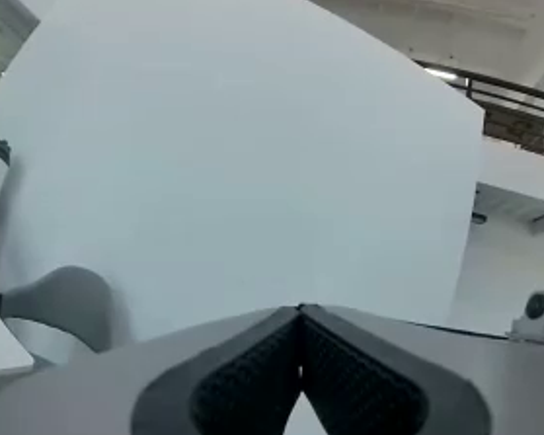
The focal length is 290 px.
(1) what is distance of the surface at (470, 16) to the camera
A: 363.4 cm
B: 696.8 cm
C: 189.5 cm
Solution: A
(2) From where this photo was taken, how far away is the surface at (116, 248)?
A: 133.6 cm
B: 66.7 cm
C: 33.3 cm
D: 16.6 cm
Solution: A
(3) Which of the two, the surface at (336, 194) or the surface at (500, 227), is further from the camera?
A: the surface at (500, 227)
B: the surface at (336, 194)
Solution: A
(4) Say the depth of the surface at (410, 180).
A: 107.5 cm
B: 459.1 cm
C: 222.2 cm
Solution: A
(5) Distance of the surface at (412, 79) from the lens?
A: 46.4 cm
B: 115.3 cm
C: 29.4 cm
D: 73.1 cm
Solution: B
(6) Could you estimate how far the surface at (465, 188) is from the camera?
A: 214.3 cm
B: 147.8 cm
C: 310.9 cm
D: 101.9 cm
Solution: D
